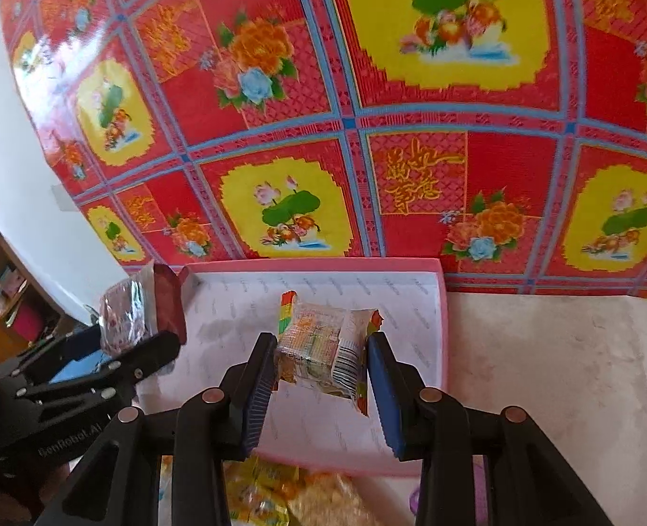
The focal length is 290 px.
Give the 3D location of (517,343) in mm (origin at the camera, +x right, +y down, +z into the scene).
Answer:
(159, 66, 195)

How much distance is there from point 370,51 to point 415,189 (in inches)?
4.00

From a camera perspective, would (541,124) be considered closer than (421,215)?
Yes

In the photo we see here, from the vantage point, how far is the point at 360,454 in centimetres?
17.0

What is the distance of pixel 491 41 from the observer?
0.11 meters

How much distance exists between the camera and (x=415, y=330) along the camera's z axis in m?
0.23

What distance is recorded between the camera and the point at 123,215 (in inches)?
12.14

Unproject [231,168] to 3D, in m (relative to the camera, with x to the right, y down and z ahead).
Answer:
(-0.077, -0.079, 0.226)

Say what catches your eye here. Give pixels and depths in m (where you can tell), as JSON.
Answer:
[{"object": "pink box", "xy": [439, 307]}, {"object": "small clear candy packet", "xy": [323, 350]}, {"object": "tabletop", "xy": [560, 364], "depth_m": 0.165}]

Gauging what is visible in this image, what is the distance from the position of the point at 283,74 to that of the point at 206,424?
18.9cm

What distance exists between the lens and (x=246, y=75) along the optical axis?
0.534ft

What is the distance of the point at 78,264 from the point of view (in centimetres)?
54.5

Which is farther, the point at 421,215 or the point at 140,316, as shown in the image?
the point at 421,215

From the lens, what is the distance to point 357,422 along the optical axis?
7.41 inches

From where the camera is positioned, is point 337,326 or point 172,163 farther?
point 172,163

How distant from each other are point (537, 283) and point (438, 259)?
0.11 meters

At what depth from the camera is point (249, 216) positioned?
0.26 metres
